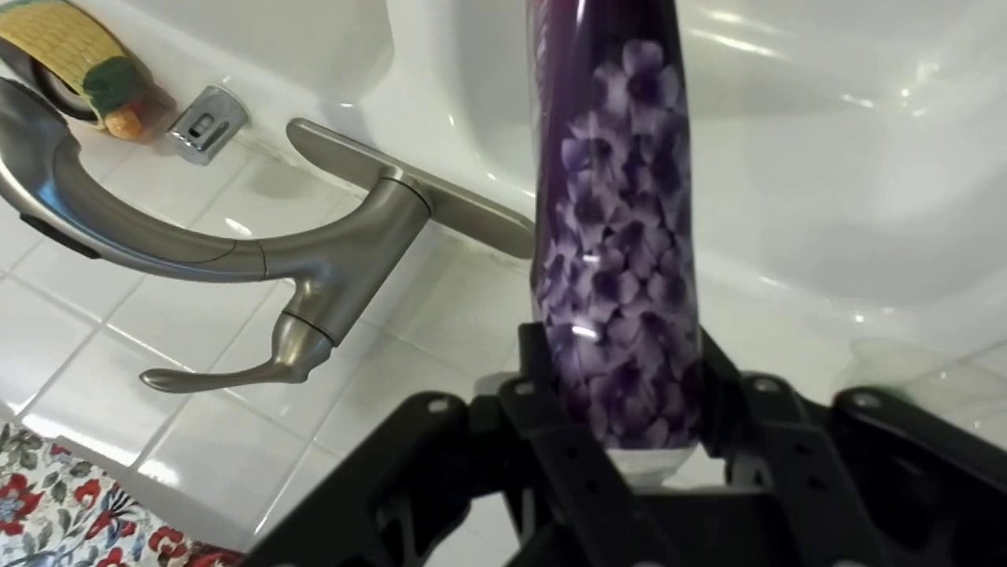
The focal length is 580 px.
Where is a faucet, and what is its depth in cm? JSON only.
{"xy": [341, 257], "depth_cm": 44.2}
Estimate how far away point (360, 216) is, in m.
0.467
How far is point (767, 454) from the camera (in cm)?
9.6
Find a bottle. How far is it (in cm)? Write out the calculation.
Pixel: (614, 266)
Endpoints: (537, 244), (691, 237)
Size in the image = √((691 − 537)² + (244 − 237)²) = 154 px
Real size ≈ 3.7 cm
Distance from the camera = focal length × real size / size in the image = 580 × 3.7 / 154 = 13.9 cm
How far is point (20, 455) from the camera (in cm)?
42.2
